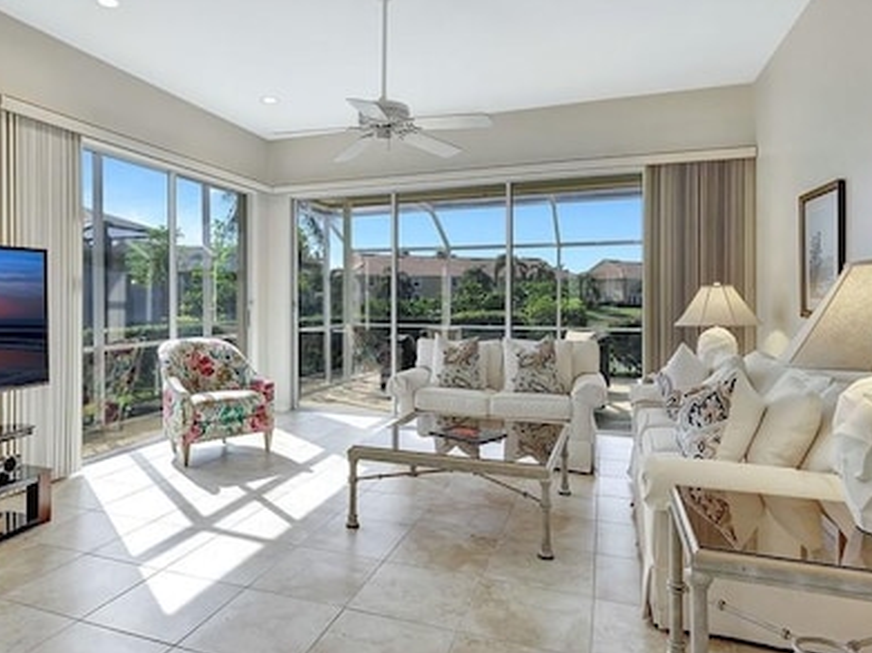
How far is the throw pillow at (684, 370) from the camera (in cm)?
351.3
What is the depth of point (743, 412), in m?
2.340
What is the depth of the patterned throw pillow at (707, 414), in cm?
244.1
